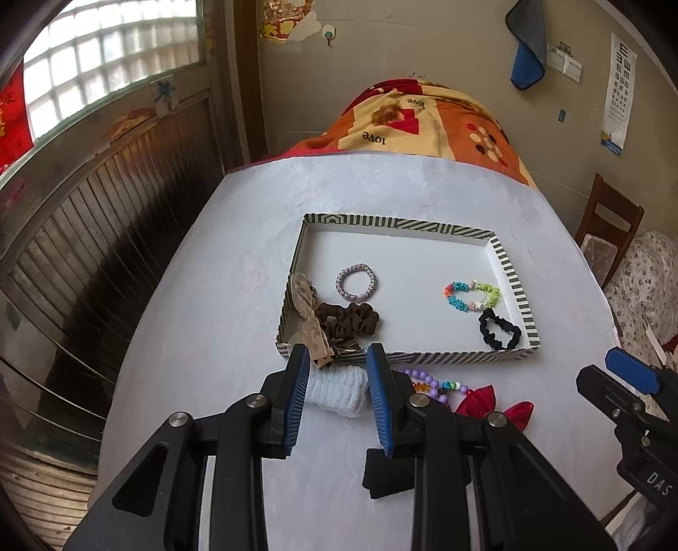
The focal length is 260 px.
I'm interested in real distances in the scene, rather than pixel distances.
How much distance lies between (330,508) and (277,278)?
0.987ft

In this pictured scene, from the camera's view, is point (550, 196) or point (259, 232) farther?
point (550, 196)

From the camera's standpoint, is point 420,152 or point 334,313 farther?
point 420,152

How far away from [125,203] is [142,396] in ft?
1.10

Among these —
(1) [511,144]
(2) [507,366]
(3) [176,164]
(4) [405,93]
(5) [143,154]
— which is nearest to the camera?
(2) [507,366]

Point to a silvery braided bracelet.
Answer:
(356,277)

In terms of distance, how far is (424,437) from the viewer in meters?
0.06

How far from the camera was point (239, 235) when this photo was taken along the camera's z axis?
1.372 ft

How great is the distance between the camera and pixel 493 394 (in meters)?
0.22

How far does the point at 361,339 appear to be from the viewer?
0.997 ft

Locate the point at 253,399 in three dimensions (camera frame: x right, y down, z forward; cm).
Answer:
(-2.8, 3.8, 7.7)

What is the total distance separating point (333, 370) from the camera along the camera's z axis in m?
0.25

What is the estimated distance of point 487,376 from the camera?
10.74 inches

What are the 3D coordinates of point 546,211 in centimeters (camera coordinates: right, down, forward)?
(50.7, -17.6, 46.8)

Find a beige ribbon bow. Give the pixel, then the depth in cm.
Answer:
(311,326), 26.5 cm

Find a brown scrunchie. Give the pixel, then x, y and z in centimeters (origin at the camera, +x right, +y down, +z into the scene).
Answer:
(349,320), at (1.3, 4.2, 29.8)

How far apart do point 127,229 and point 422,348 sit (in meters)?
0.53

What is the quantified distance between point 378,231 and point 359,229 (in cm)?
3.0

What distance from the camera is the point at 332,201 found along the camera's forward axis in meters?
0.46

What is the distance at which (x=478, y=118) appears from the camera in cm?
56.3
